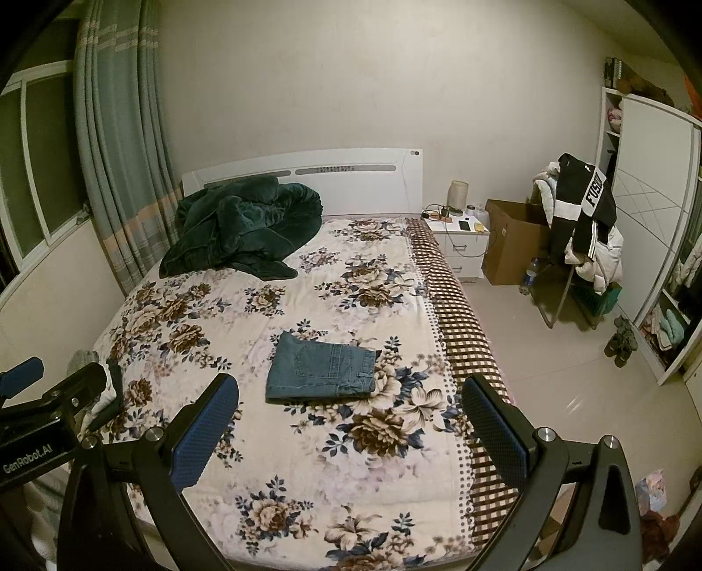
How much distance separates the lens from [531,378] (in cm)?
148.3

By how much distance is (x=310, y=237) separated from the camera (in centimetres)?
176.4

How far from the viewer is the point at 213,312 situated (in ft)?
3.977

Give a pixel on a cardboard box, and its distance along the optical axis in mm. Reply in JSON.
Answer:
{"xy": [513, 242], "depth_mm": 1900}

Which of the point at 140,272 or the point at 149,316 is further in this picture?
the point at 140,272

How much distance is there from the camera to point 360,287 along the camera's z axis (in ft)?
4.262

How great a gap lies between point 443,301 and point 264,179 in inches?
56.53

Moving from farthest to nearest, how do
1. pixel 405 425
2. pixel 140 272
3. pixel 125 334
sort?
pixel 140 272 → pixel 125 334 → pixel 405 425

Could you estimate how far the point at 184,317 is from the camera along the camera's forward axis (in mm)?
1183

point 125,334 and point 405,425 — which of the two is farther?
point 125,334

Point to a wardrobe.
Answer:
(654, 185)

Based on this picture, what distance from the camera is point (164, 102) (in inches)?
57.04

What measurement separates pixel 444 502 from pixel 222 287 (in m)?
1.378

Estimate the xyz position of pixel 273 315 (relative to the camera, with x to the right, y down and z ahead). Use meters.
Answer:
(-0.338, 0.070, 1.180)

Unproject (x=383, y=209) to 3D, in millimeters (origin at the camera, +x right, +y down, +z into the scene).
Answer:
(261, -706, 2079)

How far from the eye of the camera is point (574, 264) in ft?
4.774

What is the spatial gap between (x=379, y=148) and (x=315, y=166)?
497 mm

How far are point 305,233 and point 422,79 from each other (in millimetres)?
1474

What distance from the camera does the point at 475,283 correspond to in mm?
2259

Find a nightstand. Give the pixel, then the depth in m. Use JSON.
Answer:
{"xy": [461, 237], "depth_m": 1.948}
